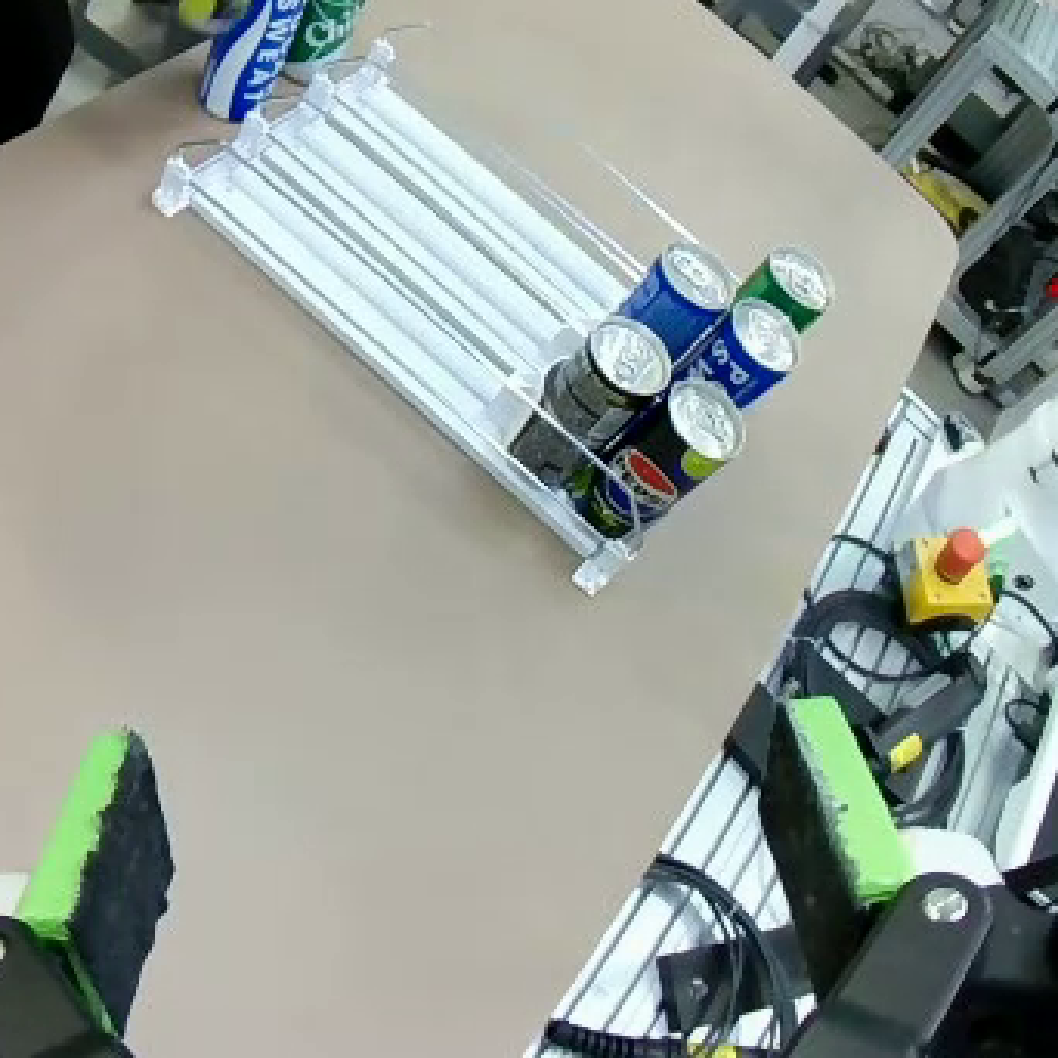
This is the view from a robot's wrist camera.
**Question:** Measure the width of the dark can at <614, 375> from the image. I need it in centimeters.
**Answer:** Around 5.3 cm

